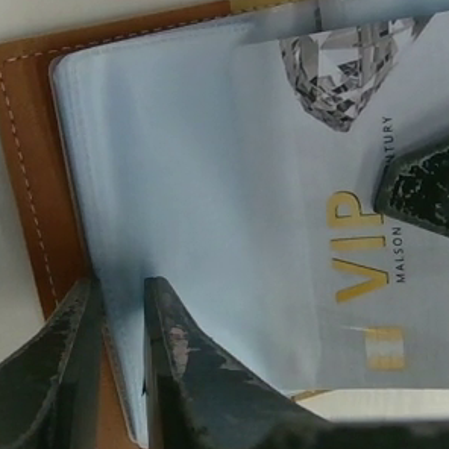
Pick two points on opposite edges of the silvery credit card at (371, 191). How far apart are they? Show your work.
Real size ≈ 8.3 cm
Opposite edges: (363, 25), (381, 387)
Size in the image = √((381 − 363)² + (387 − 25)²) = 362 px
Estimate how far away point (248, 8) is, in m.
0.152
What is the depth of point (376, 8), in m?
0.136
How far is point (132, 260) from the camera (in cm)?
14.8
